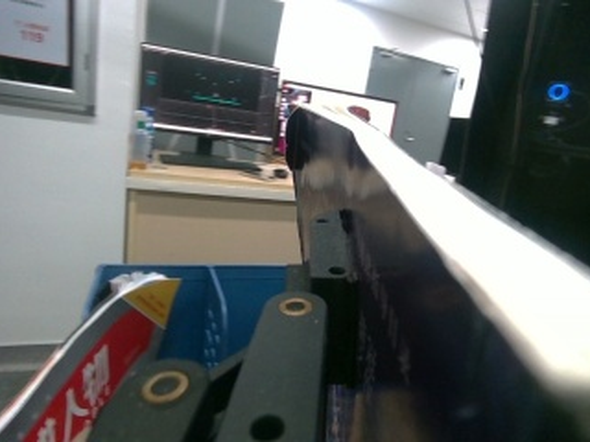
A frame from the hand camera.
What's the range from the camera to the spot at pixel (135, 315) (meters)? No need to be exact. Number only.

0.3

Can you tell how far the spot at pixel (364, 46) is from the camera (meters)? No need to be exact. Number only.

4.6

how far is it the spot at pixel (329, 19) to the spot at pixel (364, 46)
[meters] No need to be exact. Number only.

0.5

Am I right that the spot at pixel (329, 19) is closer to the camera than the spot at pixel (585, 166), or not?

no

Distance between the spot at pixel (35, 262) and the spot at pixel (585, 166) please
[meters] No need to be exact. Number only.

2.0

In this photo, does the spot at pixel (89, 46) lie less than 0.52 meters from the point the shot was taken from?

no

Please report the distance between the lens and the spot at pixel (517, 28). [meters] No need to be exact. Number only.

1.4

